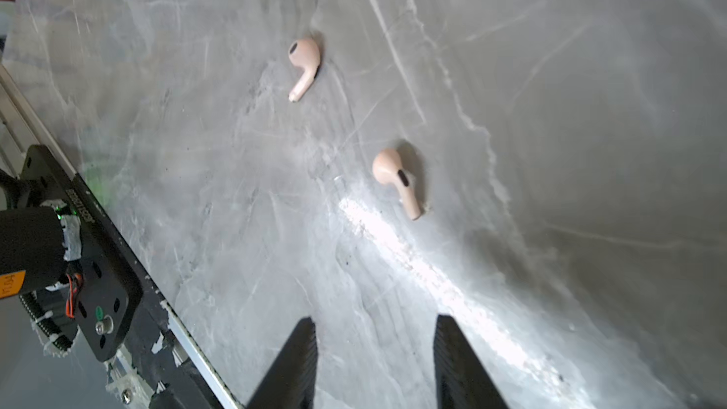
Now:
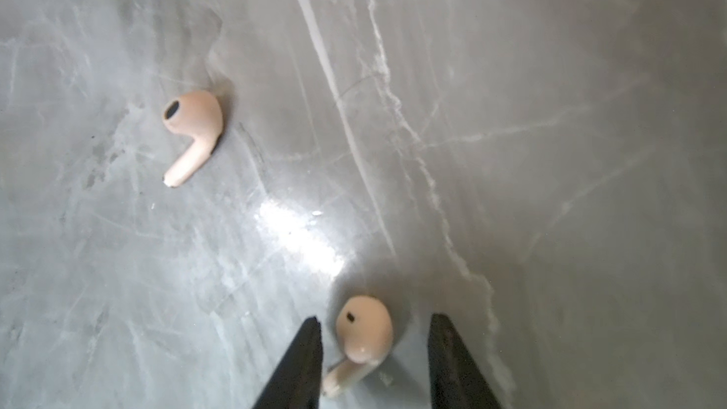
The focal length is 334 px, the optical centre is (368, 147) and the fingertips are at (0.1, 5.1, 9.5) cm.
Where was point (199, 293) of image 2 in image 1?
[309, 167]
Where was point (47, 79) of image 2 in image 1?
[224, 55]
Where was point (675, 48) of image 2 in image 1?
out of view
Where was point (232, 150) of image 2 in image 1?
[326, 75]
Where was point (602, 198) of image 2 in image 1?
[558, 61]
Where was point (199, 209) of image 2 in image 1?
[308, 115]
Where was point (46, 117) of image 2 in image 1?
[223, 77]
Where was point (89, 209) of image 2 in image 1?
[247, 127]
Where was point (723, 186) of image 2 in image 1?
[644, 35]
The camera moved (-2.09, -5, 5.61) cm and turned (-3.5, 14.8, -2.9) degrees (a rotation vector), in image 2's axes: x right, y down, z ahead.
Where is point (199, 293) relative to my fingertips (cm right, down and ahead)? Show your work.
In image 1: (309, 167)
Lens distortion: small
Corrected for the turn = (309, 167) rotated by (3.5, -14.8, 2.9) degrees = (213, 142)
Shift in y = 142 - 293 = -151 px
Pixels from centre = 142 - 147 = -5 px
Depth = (focal length * move down - pixels from centre * move ahead) / shift = (334 * (-5) - (-5) * 5.61) / (-151) = (-1670 - (-28.05)) / (-151) = -1641.95 / (-151) = 10.9 cm
Right of the camera: about -5.5 cm
Down from the camera: about 4.5 cm
From the fingertips = (right, down, depth) - fingertips = (-5.5, 4.5, 10.9) - (0.1, 5.1, 9.5) = (-5.6, -0.6, 1.4) cm
Would closing now pinch that exact spot? no
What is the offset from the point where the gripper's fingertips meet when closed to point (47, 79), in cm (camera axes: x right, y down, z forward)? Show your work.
In image 1: (224, 55)
Lens distortion: small
Corrected for the turn = (224, 55) rotated by (3.5, -14.8, 2.9) degrees = (108, 4)
Shift in y = 4 - 79 = -75 px
Pixels from centre = 4 - 147 = -143 px
Depth = (focal length * move down - pixels from centre * move ahead) / shift = (334 * (-5) - (-143) * 5.61) / (-75) = (-1670 - (-802.23)) / (-75) = -867.77 / (-75) = 11.6 cm
Right of the camera: about -11.2 cm
Down from the camera: about -2.2 cm
From the fingertips = (right, down, depth) - fingertips = (-11.2, -2.2, 11.6) - (0.1, 5.1, 9.5) = (-11.3, -7.3, 2.1) cm
Would closing now pinch that exact spot? no
